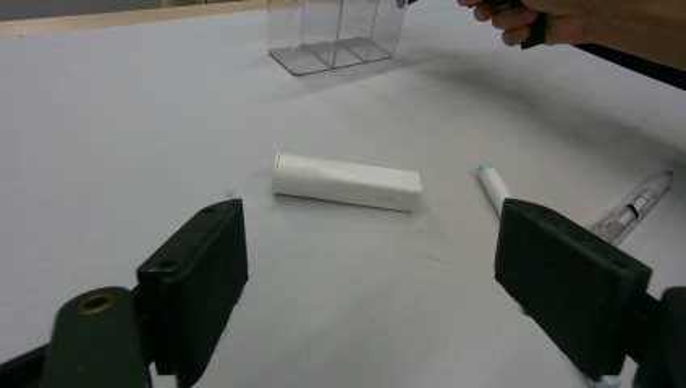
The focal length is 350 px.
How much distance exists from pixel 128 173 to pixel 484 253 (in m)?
0.22

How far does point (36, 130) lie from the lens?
227 millimetres

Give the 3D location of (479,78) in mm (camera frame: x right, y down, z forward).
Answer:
(148, -126, 380)

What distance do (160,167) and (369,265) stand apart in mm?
143

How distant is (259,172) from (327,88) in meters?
0.13

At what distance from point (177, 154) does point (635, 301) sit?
23.6 centimetres

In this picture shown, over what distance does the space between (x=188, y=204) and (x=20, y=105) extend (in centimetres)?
15.7

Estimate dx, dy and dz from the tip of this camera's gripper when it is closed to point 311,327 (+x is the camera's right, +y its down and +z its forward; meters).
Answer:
(-0.024, 0.053, 0.046)

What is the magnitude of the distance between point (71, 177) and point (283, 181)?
0.407 feet

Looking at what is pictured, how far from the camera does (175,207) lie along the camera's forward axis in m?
0.20

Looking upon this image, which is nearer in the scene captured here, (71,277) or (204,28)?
(71,277)

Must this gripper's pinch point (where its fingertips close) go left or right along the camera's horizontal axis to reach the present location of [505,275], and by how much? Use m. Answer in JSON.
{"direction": "right", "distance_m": 0.035}

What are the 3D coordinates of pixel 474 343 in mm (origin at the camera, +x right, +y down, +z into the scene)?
(62, 70, 165)

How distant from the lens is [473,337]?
16.7cm

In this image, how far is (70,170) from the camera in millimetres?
207

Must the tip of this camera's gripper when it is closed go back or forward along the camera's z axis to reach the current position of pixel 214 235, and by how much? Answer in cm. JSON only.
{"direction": "back", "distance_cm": 3.7}

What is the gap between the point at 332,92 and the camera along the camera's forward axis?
31.5 centimetres

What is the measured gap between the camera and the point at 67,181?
0.20 meters

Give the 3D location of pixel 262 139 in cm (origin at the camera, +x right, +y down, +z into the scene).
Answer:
(-5.8, -3.9, 25.3)

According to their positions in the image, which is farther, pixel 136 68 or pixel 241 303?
pixel 136 68

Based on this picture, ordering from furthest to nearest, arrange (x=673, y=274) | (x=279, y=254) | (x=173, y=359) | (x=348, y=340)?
(x=673, y=274) > (x=279, y=254) > (x=348, y=340) > (x=173, y=359)

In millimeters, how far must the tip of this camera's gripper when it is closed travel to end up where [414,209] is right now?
116

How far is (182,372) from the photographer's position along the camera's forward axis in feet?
0.22

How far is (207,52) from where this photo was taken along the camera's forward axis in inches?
13.28

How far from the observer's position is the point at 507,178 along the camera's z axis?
0.26 m

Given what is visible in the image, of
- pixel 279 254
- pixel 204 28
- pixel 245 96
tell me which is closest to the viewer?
pixel 279 254

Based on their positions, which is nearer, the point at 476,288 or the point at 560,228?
the point at 560,228
